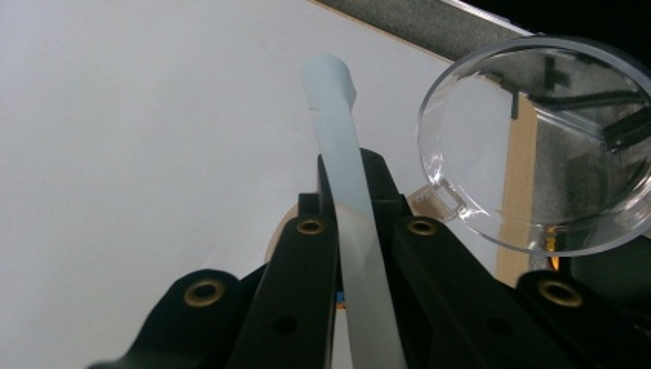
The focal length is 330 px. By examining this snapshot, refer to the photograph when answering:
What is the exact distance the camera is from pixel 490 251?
272 millimetres

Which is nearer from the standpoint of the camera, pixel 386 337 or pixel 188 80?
pixel 386 337

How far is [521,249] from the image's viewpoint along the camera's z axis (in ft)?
0.43

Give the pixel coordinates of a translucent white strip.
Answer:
(341,146)

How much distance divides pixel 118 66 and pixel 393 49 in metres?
0.23

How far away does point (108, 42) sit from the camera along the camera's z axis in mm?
254

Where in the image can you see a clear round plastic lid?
(530, 139)

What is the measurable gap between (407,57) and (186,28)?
19.8 cm

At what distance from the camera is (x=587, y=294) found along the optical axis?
6.2 centimetres

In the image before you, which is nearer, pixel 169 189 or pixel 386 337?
pixel 386 337

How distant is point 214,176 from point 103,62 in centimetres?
12.3

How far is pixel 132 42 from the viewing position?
259 mm

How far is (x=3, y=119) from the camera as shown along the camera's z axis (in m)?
0.22

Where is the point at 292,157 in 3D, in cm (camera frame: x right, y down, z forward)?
(-2.5, -2.1, 25.7)

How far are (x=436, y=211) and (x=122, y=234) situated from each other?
19.2 cm

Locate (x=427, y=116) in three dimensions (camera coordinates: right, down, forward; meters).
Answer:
(0.040, -0.027, 0.131)

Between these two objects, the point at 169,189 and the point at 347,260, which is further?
the point at 169,189

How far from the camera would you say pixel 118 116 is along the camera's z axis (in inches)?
9.34

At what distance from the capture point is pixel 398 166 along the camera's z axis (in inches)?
10.90
